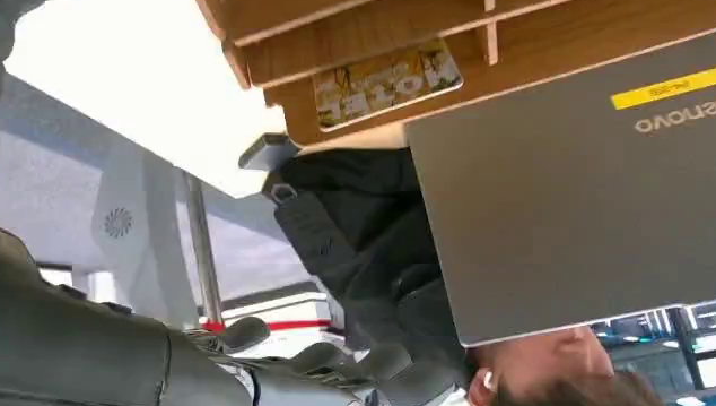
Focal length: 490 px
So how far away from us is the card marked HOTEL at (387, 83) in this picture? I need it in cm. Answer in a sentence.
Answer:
The camera is 19.0 cm from the card marked HOTEL at (387, 83).
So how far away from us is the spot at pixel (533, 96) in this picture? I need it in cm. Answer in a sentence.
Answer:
The camera is 37.5 cm from the spot at pixel (533, 96).
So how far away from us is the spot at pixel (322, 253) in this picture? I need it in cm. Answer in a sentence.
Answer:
The camera is 61.8 cm from the spot at pixel (322, 253).
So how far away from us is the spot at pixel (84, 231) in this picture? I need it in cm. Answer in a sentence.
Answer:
The camera is 296.9 cm from the spot at pixel (84, 231).
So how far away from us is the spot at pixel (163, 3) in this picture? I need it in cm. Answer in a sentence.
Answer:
The camera is 33.8 cm from the spot at pixel (163, 3).
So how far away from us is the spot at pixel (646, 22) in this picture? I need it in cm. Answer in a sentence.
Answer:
The camera is 21.4 cm from the spot at pixel (646, 22).
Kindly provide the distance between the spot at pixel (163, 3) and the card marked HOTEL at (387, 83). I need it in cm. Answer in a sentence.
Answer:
My estimate is 22.9 cm.
